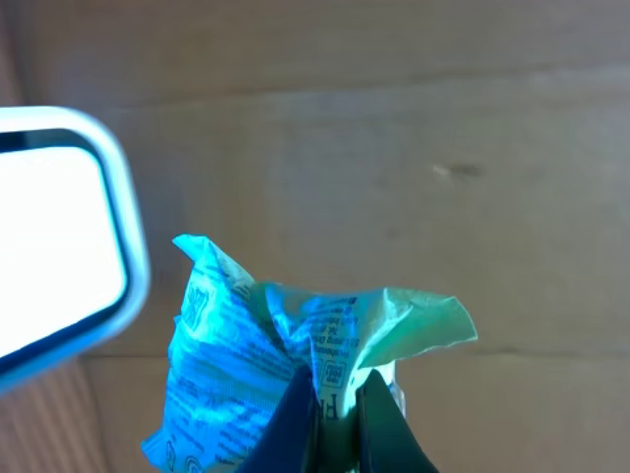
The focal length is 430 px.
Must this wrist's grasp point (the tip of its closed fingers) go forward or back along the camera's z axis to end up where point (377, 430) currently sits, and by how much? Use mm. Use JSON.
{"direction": "back", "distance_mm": 30}

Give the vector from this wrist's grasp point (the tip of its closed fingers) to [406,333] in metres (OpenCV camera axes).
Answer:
(0.014, -0.012, 0.002)

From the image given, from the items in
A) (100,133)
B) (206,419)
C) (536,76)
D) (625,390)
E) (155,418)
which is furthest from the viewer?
(155,418)

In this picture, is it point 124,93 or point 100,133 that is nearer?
point 100,133

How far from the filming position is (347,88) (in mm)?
214

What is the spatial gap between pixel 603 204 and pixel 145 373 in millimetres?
281

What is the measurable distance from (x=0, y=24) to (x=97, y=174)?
13.3 cm

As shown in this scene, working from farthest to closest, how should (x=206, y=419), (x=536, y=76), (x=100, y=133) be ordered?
(x=536, y=76), (x=100, y=133), (x=206, y=419)

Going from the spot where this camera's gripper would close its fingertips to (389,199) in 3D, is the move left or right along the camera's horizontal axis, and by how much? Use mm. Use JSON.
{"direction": "right", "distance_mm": 33}

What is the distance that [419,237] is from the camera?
22.2 cm

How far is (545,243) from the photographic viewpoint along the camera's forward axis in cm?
20.6

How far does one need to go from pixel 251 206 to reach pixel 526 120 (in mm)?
149

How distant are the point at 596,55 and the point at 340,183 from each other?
133mm

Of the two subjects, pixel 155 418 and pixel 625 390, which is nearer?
pixel 625 390

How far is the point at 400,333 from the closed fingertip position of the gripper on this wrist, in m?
0.018

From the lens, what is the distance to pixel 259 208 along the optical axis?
0.239 metres

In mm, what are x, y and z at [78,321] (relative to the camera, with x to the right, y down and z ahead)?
(-88, 32, 164)

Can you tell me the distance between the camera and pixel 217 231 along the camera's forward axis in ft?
0.814

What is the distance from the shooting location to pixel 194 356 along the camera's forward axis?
0.425 feet

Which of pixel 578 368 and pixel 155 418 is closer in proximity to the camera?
pixel 578 368

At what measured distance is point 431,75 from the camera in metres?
0.203

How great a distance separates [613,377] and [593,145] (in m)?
0.122

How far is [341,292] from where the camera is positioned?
23.9 centimetres

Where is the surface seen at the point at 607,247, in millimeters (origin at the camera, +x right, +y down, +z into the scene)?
(144, 5, 198)

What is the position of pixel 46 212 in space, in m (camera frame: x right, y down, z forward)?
(-0.092, -0.008, 0.153)

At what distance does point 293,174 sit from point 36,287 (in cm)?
12.6

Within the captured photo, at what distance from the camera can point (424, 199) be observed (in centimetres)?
21.7
